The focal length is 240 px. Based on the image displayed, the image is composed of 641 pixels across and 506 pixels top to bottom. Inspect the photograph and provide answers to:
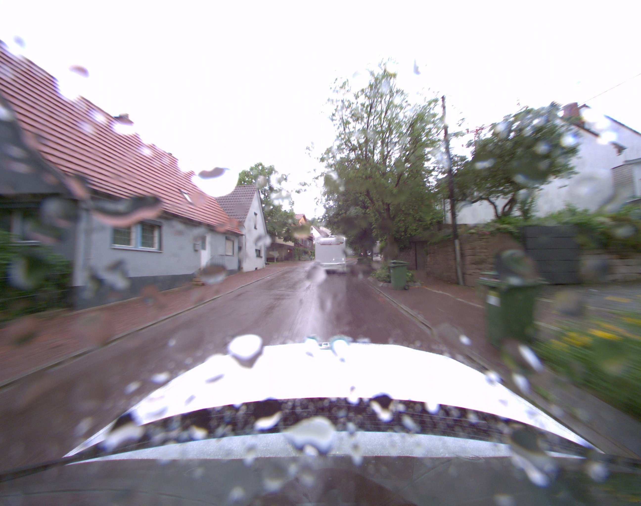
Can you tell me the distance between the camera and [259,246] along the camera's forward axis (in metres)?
21.8

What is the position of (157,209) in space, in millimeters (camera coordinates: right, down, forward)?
(-6230, -1533, 8931)

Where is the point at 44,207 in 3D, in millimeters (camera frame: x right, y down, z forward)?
(-7613, -1191, 6520)

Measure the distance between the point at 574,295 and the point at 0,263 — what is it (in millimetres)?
14105

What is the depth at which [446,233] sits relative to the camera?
11.8m

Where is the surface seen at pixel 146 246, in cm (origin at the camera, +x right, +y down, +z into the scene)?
(-661, -19, 887)

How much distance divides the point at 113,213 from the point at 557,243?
50.9 feet

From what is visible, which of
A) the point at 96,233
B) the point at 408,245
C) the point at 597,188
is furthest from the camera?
the point at 408,245

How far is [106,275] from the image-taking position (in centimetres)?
716

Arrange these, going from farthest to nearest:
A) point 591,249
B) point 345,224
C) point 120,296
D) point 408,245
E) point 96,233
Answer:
point 345,224, point 408,245, point 591,249, point 120,296, point 96,233

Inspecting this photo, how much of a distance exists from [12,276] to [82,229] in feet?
5.47

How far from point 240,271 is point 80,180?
11.0m

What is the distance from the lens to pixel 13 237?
21.4 feet

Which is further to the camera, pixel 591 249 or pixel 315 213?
pixel 315 213

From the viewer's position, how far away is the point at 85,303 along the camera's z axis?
655cm

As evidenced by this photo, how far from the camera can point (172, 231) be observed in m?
10.0

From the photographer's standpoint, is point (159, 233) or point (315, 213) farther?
point (315, 213)

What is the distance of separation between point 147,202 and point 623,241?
17583 millimetres

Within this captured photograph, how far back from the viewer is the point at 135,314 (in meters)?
6.21

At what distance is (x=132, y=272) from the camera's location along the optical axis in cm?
806

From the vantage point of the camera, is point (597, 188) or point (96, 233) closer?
point (96, 233)

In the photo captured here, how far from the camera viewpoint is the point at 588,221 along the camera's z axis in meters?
9.23

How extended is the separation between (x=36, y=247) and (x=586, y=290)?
15.6 meters
